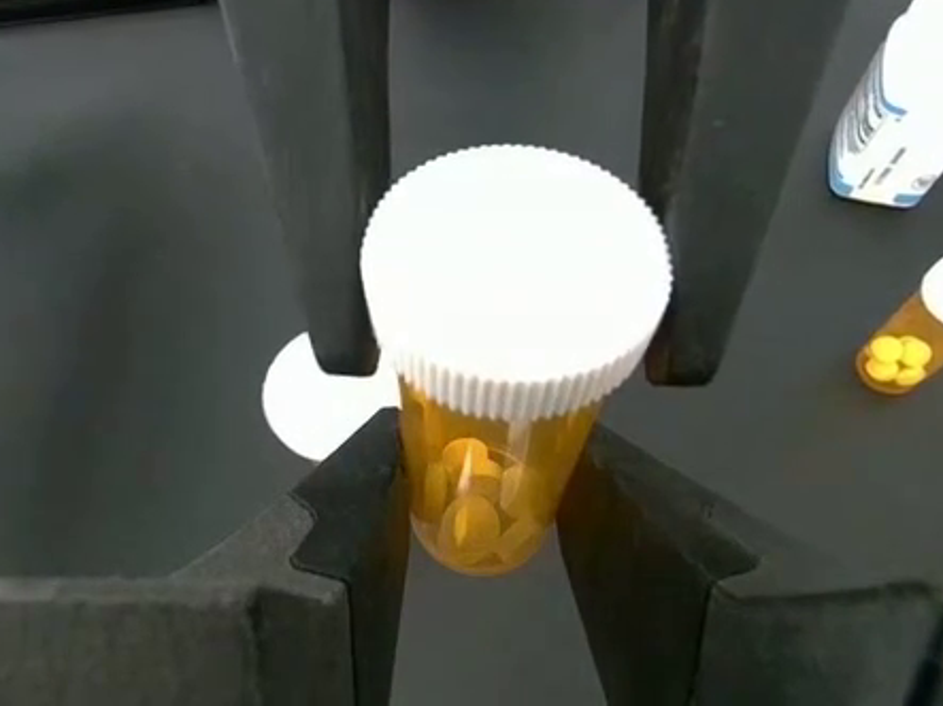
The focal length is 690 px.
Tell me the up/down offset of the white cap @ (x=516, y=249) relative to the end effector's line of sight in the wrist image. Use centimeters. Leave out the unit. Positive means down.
-4.1
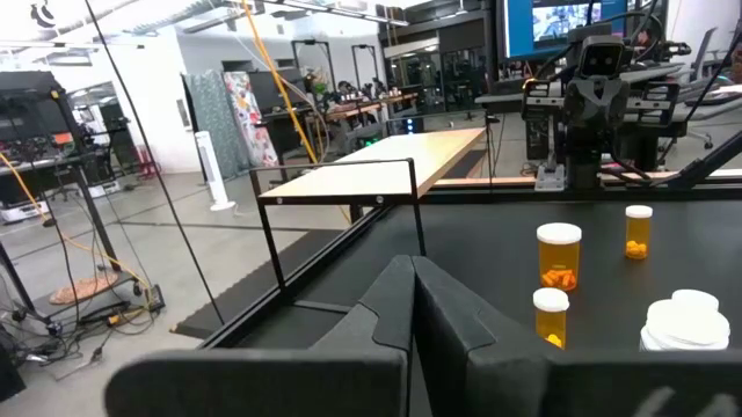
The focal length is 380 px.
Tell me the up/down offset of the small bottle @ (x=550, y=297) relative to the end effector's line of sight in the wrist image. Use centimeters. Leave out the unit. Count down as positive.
+11.9
